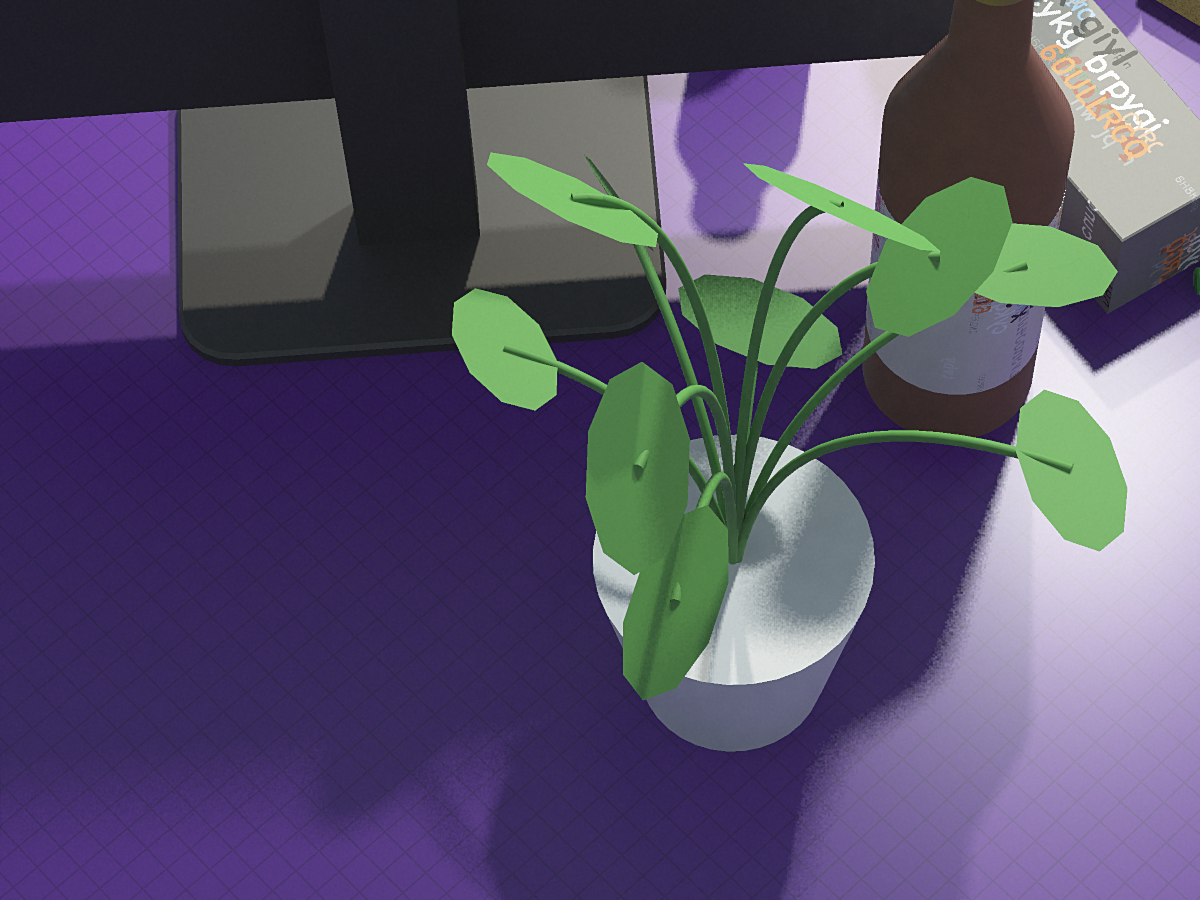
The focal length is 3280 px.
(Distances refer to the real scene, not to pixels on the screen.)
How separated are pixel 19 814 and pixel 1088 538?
49.1cm

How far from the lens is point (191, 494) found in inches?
56.72

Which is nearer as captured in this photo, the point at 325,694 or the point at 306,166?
the point at 325,694

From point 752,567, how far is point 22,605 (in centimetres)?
33.1

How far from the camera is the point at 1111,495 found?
1.137m

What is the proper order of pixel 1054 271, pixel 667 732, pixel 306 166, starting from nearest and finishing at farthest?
pixel 1054 271
pixel 667 732
pixel 306 166

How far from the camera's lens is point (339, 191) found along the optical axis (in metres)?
1.505

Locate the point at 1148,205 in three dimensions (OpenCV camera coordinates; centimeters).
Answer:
(23.9, -10.6, 142.9)

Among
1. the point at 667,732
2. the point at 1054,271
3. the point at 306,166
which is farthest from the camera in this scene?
the point at 306,166

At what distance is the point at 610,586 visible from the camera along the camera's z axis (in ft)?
4.264

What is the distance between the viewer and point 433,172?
56.83 inches

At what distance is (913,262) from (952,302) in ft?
0.063

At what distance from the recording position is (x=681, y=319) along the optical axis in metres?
1.478

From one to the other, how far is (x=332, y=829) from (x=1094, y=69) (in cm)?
47.7

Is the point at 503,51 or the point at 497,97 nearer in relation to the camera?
the point at 503,51

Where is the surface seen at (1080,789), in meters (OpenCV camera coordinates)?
(0.199, 0.141, 1.361)

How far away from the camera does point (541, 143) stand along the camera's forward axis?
1515 mm

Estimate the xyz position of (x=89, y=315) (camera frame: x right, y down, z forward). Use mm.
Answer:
(-231, -61, 1487)

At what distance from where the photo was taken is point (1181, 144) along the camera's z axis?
144.4 centimetres

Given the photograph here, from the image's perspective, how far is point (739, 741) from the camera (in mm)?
1359

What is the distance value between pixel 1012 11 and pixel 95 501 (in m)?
0.475

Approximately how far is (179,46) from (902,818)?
0.446m
